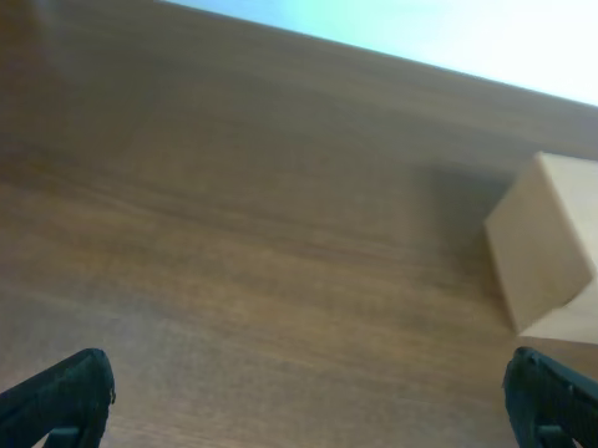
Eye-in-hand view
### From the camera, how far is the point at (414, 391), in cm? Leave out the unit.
31.0

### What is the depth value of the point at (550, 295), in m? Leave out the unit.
0.314

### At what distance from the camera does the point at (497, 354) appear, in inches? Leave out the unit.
13.3

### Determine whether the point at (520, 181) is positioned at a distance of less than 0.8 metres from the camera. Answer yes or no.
yes

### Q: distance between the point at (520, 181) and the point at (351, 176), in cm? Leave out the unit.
16.9

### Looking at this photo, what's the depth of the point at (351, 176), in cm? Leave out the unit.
45.2

